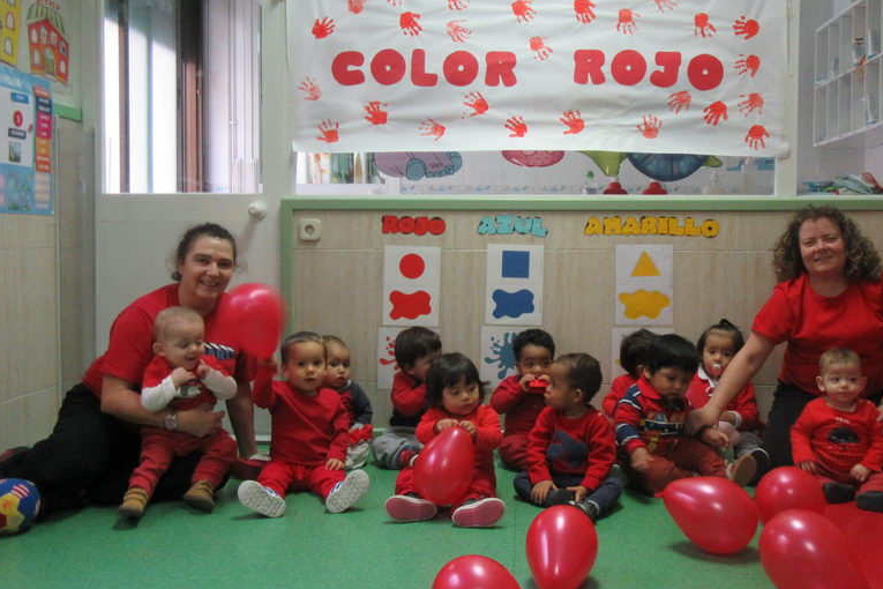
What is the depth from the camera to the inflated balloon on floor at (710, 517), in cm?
197.6
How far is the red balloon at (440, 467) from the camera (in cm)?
221.1
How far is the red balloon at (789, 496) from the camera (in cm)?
207.2
